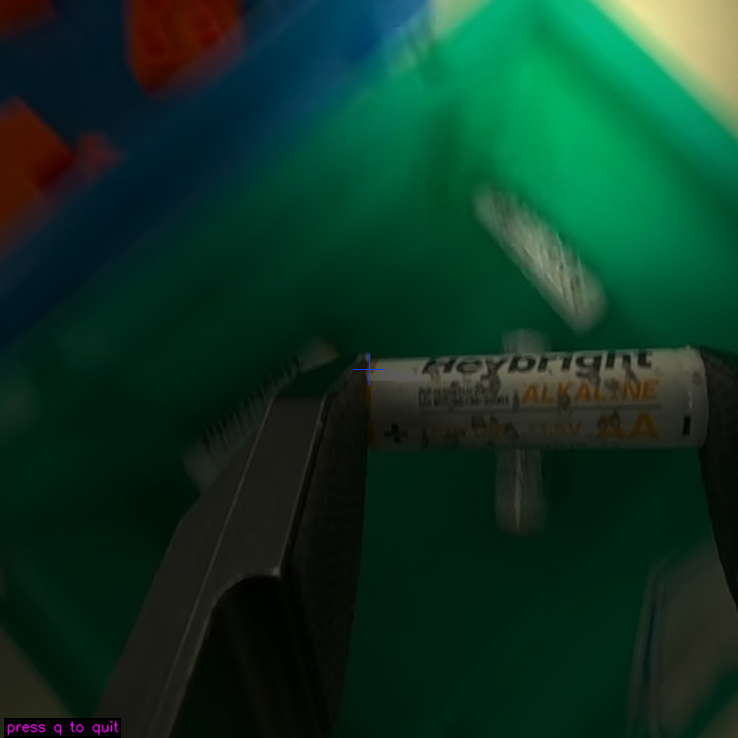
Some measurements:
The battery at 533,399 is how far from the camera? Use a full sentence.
The battery at 533,399 appears at a camera distance of 3.7 in.
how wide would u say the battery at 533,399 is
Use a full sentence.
The battery at 533,399 has a width of 0.5 in.
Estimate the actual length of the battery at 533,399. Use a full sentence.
From one end to the other, the battery at 533,399 is roughly 1.8 in.
